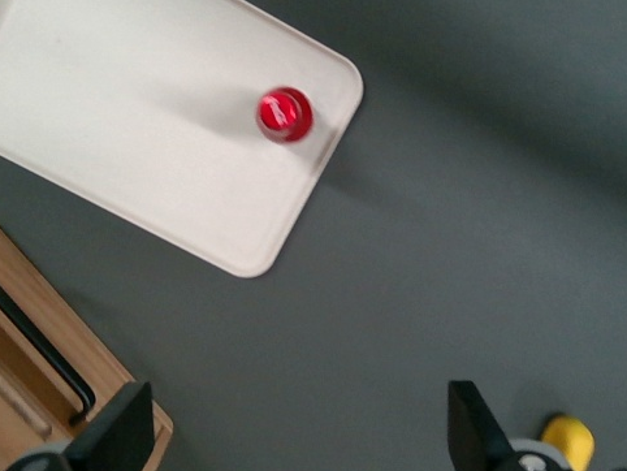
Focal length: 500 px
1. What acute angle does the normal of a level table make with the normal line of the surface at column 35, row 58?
0 deg
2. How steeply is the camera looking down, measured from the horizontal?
79 deg
